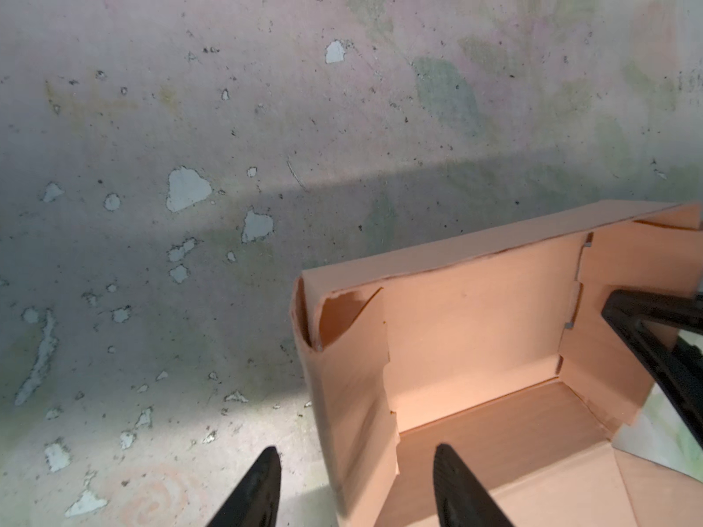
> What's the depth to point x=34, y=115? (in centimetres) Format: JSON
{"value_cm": 13.7}
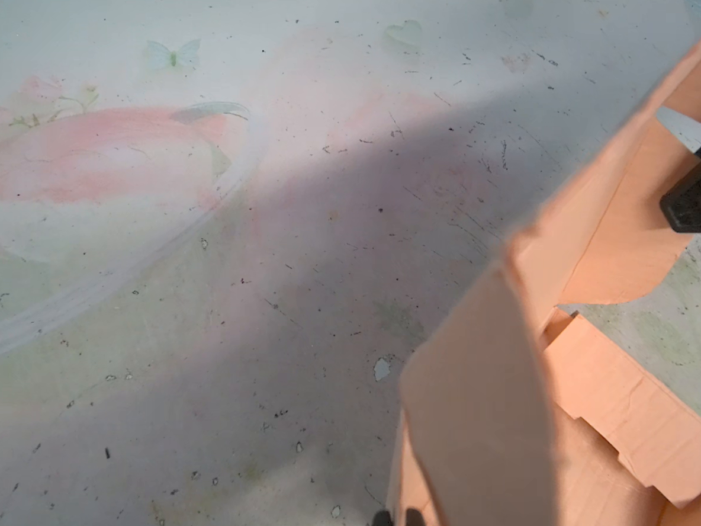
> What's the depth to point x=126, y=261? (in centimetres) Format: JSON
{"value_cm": 26.7}
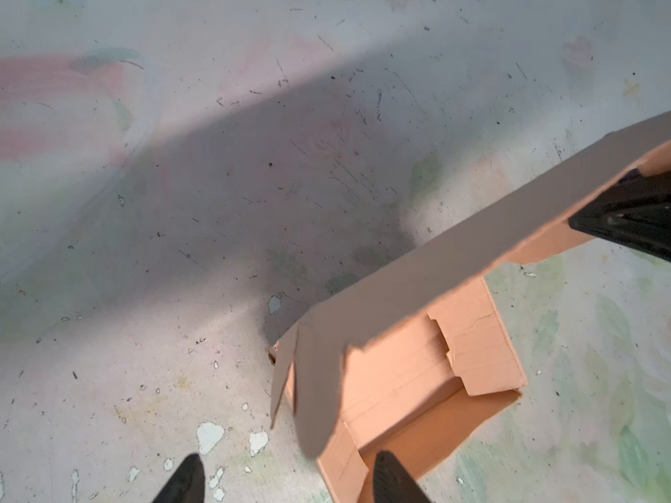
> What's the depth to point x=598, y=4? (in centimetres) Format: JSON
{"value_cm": 41.1}
